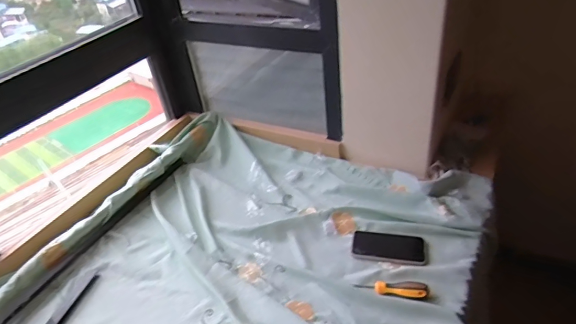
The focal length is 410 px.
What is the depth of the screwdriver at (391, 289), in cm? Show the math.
Opposite edges: (353, 286), (429, 291)
Real size across the line of sight ≈ 15.4 cm
Size in pixels = √((429 - 353)² + (291 - 286)²) = 76 px
Depth = focal length · real size / size in pixels = 410 · 15.4 / 76 = 83.1 cm
